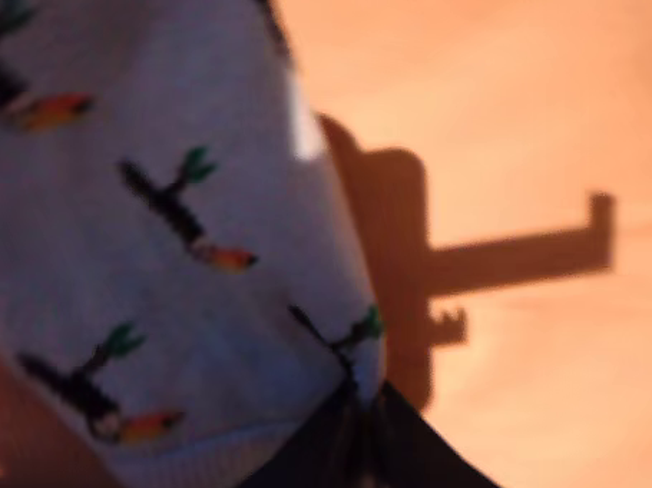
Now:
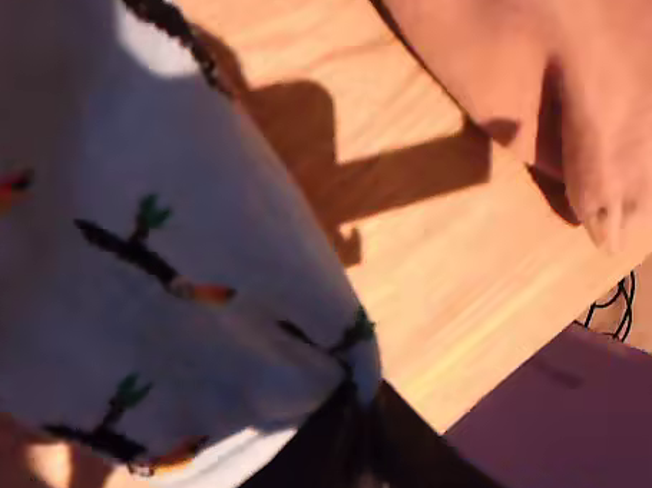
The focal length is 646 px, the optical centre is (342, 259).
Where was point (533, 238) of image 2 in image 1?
out of view
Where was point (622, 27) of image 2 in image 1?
out of view
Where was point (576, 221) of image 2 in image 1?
out of view
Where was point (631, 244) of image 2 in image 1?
out of view
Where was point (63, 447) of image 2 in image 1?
out of view
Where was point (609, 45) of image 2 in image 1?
out of view
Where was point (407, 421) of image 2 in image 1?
on the gripper
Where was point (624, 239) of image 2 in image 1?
out of view
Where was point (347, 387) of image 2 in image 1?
on the gripper
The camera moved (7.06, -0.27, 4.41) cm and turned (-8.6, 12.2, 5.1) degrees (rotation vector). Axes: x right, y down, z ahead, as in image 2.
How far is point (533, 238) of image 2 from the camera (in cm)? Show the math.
In image 1: out of view, so can't triangulate
Depth ≈ 17.3 cm
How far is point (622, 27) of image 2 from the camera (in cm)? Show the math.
In image 1: out of view, so can't triangulate
Depth ≈ 14.9 cm
